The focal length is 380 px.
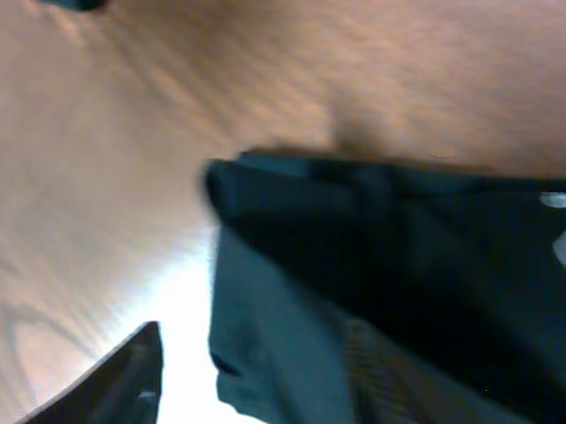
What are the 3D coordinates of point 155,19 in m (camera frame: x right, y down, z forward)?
(-0.096, -0.144, 0.277)

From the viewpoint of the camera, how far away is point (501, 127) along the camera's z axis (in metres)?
0.218

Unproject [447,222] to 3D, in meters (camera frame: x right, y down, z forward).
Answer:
(0.084, 0.005, 0.203)

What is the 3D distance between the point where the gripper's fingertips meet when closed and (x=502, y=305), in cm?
14.5

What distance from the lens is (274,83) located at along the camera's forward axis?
25.1cm

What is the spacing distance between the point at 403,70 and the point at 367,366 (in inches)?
7.90

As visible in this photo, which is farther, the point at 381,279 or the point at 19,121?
the point at 19,121

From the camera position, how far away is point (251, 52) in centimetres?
25.6

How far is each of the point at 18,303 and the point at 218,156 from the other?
208 millimetres

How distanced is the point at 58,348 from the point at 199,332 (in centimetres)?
12.3

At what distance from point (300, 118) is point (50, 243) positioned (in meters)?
0.217

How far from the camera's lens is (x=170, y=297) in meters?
0.260

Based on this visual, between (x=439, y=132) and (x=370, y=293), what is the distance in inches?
3.94

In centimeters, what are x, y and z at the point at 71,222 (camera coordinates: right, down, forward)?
(-16.5, 0.8, 28.5)

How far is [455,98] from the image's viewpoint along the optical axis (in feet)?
0.736

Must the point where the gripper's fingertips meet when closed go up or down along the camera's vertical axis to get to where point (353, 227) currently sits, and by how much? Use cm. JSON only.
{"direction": "up", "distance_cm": 2.6}

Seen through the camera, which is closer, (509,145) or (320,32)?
(509,145)

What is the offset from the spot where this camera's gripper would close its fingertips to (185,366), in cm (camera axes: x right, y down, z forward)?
(-5.8, 7.1, 16.0)

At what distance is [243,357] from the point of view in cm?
22.8

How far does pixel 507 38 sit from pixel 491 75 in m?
0.022

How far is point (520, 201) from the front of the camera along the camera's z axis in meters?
0.190

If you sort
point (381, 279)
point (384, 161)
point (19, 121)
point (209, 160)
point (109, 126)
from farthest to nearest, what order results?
point (19, 121)
point (109, 126)
point (209, 160)
point (384, 161)
point (381, 279)

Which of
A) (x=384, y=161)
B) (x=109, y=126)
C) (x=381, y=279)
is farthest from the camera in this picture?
(x=109, y=126)

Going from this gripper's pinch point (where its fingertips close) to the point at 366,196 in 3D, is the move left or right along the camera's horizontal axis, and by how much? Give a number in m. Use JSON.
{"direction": "right", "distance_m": 0.054}

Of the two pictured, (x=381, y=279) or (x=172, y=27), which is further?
(x=172, y=27)

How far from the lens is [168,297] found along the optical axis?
26.1 centimetres

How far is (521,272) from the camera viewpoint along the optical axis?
0.186 metres
